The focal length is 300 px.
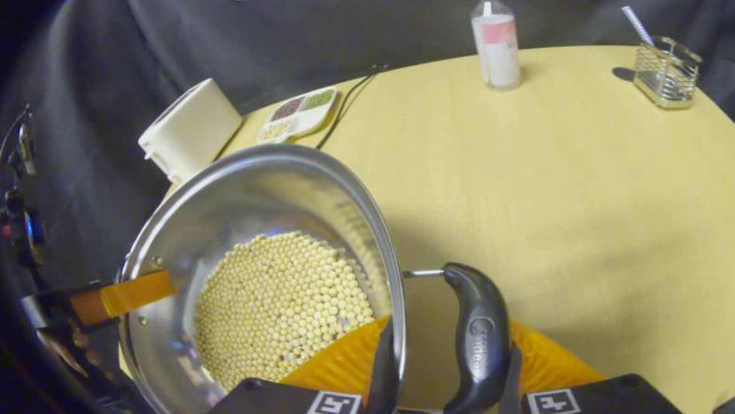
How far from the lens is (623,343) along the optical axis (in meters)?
0.147

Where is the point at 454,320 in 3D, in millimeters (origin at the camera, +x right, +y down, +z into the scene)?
(68, 109, 225)

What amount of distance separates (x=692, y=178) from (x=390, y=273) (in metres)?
0.363

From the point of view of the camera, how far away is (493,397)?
0.086m

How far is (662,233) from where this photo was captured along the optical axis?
17.7 centimetres

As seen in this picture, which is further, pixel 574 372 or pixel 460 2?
pixel 460 2

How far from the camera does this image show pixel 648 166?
0.727ft

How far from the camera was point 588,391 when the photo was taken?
0.172ft

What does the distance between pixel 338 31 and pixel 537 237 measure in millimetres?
579

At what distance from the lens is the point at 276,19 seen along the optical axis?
506 millimetres

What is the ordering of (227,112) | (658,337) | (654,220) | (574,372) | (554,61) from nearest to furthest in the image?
1. (574,372)
2. (658,337)
3. (654,220)
4. (554,61)
5. (227,112)

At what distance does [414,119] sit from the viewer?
43.0 centimetres

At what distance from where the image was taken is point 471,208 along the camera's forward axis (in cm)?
29.4

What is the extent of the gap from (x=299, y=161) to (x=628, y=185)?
1.059 feet

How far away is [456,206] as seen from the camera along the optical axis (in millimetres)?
303

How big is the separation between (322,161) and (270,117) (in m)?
0.474

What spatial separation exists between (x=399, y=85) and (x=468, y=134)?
0.232m

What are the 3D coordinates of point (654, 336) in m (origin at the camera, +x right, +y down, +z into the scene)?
(0.224, 0.130, 0.134)

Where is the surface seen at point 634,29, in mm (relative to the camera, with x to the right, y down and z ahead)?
(533, -442, 320)

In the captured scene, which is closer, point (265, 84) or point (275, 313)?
point (275, 313)

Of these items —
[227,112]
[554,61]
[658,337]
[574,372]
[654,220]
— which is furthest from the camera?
[227,112]

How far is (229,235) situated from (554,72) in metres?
0.552

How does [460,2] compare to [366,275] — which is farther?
[460,2]
